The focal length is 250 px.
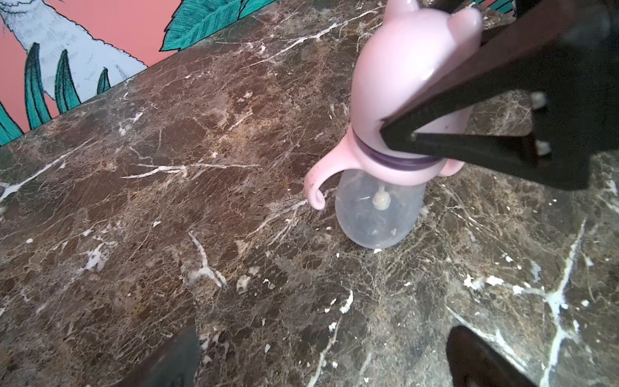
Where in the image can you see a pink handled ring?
(316, 185)

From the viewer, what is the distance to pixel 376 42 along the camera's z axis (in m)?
0.120

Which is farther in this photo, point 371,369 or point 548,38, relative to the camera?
point 371,369

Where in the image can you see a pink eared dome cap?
[402,79]

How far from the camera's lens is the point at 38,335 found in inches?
9.47

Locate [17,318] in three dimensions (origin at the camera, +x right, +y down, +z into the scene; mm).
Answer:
(-272, 110, 248)

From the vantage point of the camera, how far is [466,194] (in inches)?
11.11

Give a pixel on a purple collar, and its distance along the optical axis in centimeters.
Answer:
(390, 163), 14.0 centimeters

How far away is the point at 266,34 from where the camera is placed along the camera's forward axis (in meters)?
0.457

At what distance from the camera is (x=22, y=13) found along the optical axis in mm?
334

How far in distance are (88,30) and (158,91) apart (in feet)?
0.406

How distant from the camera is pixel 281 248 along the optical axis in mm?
265

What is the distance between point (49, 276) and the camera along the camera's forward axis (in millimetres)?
266

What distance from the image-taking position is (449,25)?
10.7 cm

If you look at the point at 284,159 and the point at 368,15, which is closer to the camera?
the point at 284,159

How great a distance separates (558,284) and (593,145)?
0.239 meters

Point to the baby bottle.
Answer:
[378, 212]

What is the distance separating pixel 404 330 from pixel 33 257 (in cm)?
37.9

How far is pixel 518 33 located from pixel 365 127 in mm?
70

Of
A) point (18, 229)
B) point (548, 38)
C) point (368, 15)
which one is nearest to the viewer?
point (548, 38)

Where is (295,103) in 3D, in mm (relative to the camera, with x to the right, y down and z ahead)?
(-20, -121, 368)
